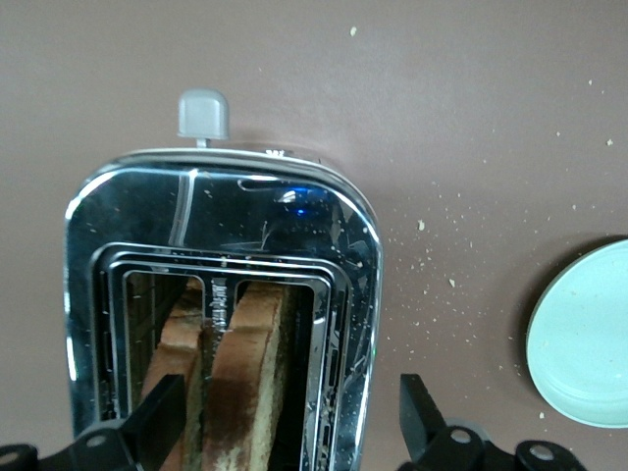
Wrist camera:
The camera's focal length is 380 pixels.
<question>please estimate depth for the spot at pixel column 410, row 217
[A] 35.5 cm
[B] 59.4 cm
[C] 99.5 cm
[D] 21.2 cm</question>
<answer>A</answer>
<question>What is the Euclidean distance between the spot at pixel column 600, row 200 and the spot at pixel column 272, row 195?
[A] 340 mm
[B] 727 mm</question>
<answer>A</answer>
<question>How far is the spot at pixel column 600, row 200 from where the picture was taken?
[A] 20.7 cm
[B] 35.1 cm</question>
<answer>B</answer>
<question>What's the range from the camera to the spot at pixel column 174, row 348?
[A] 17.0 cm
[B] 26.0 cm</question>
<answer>A</answer>
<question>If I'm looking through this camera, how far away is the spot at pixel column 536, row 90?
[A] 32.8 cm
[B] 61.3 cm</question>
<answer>A</answer>
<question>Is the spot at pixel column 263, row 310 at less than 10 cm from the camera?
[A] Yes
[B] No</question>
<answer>B</answer>
